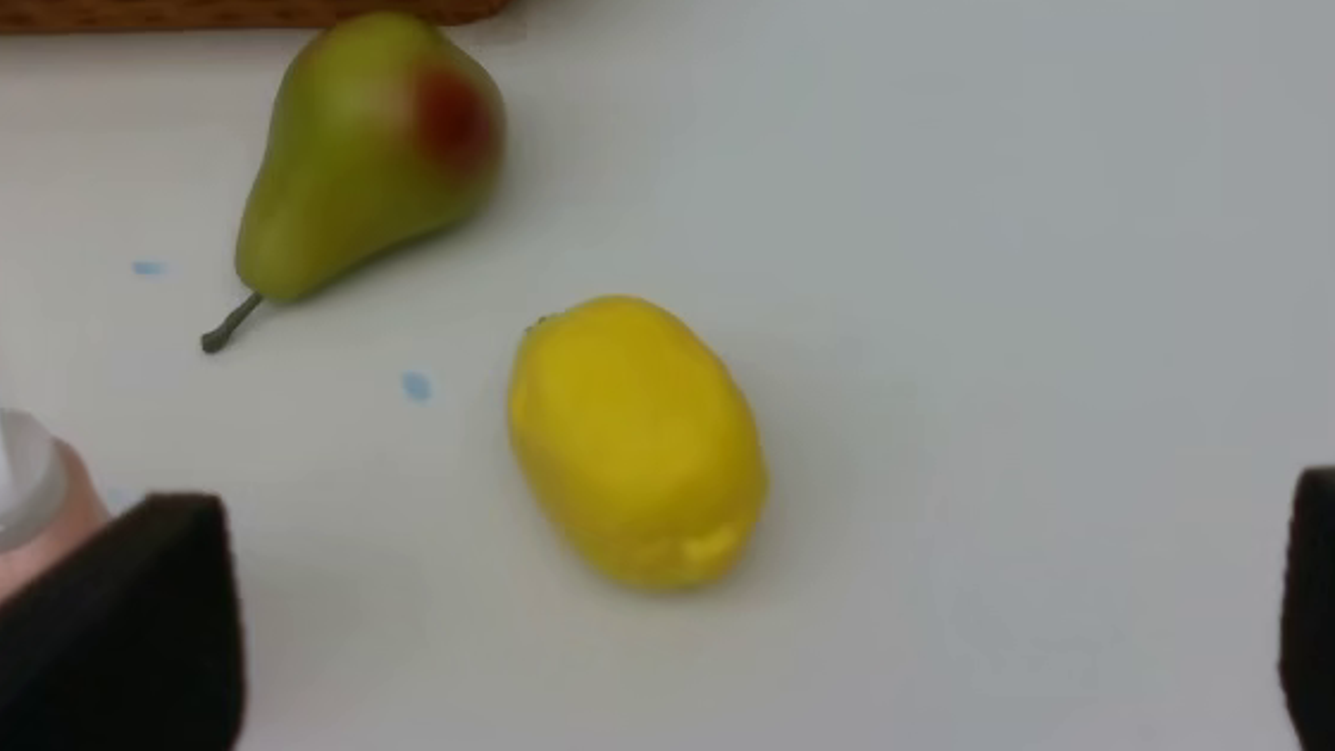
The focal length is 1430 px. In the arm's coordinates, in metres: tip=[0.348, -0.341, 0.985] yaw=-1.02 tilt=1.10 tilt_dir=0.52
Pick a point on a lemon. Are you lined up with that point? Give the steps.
Lemon: pixel (637, 439)
Where the gripper would land, going straight down: below the image
Error right in the image ≈ -0.014 m
Error up in the image ≈ 0.133 m
Image right, in the arm's axes = (cos(yaw), sin(yaw)) = (cos(-1.02), sin(-1.02)) = (0.523, -0.852)
Image up, in the arm's axes = (-sin(yaw), cos(yaw)) = (0.852, 0.523)
Move = error right × image right + error up × image up = -0.014 × (0.523, -0.852) + 0.133 × (0.852, 0.523) = (0.106, 0.081) m
New position = tip + move = (0.348, -0.341) + (0.106, 0.081) = (0.454, -0.260) m
Distance to move = √(0.106² + 0.081²) = 0.133 m
Lined up (within 0.02 m)? 0.133 ≥ 0.02, so no
